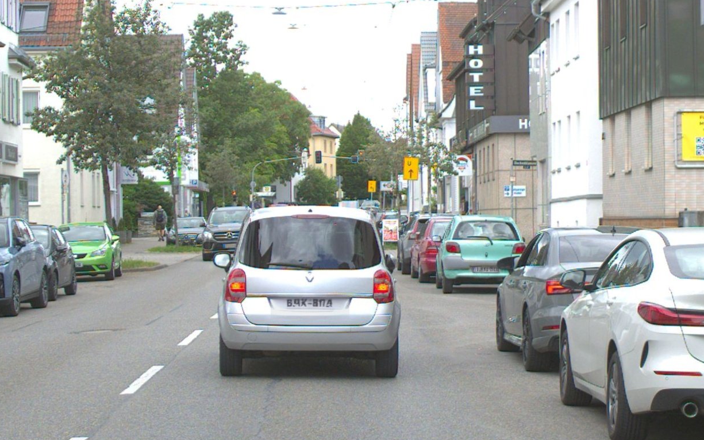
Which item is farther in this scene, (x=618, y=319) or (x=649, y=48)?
(x=649, y=48)

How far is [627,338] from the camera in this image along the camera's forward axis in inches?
520

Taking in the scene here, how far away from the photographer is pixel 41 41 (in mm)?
61474

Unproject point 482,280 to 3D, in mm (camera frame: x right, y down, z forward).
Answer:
(2519, 1157, 38014)

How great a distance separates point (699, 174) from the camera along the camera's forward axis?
3735cm

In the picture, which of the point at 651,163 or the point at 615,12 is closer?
the point at 651,163

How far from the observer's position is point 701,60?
1467 inches

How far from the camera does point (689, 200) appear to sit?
37370 millimetres

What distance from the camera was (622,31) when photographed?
44.4 meters

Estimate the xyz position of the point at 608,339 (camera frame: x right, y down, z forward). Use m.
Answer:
(1.83, 0.85, 14.05)

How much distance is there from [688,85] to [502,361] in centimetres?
1792

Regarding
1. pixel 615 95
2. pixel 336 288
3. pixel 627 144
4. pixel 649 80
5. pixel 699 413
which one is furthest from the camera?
pixel 615 95

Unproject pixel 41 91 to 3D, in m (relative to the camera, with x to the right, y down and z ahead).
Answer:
(-9.73, -4.02, 61.65)

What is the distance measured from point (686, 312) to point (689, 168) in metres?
25.5

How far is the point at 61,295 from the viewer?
3476cm

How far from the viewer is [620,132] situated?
4823cm

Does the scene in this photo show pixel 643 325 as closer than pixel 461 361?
Yes

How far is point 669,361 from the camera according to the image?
12246 millimetres

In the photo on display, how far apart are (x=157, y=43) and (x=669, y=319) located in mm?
45421

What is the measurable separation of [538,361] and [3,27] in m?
38.8

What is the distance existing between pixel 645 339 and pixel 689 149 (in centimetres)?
2523

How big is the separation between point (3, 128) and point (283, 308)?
38886 mm

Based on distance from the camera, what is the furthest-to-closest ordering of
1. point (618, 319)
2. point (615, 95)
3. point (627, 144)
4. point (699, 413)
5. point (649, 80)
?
point (615, 95), point (627, 144), point (649, 80), point (618, 319), point (699, 413)
